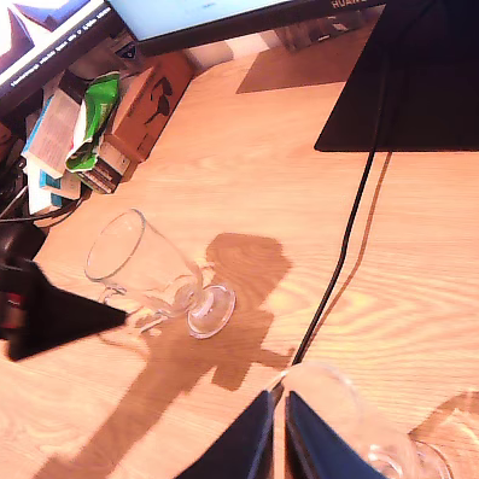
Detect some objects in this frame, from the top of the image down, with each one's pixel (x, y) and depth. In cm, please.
green packet: [101, 97], 68.8 cm
brown cardboard box: [151, 98], 70.0 cm
clear glass mug: [133, 261], 39.4 cm

